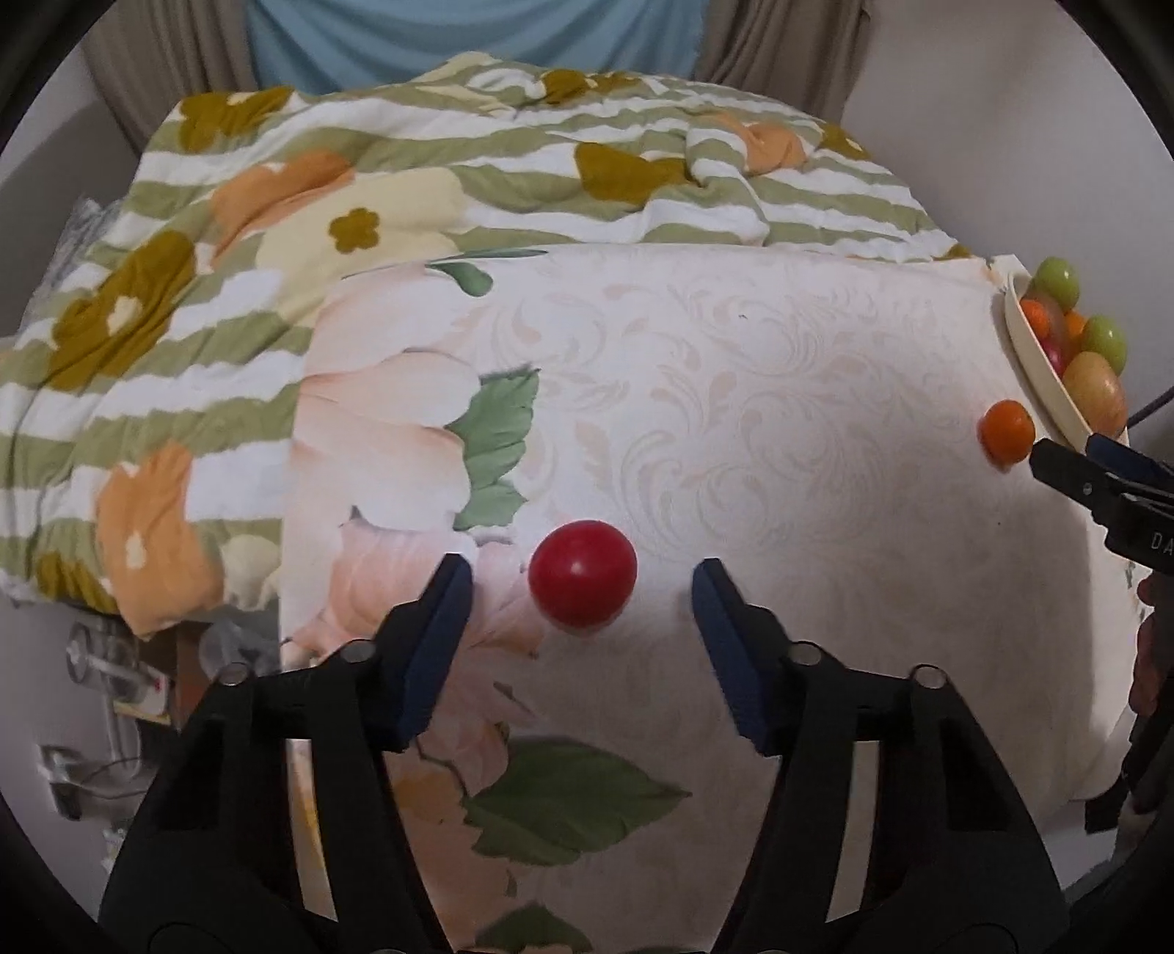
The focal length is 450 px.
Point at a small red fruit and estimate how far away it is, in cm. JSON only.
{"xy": [583, 573], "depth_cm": 12.3}
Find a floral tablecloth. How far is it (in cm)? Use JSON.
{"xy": [733, 412], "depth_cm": 18.0}
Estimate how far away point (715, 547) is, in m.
0.15
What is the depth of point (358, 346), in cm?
18.2
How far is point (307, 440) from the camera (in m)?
0.16
